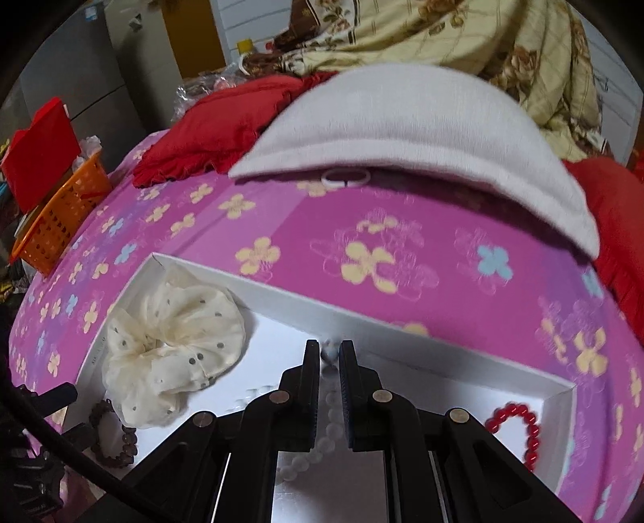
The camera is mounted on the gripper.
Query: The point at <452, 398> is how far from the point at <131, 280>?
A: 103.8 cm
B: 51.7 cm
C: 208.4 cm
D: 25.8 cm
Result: D
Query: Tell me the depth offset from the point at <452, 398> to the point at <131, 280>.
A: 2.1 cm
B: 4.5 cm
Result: B
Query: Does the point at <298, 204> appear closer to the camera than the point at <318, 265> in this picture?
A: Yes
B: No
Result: B
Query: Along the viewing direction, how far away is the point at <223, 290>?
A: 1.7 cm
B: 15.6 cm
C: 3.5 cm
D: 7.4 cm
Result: B
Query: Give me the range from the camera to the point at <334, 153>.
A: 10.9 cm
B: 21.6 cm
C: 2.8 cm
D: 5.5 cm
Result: B
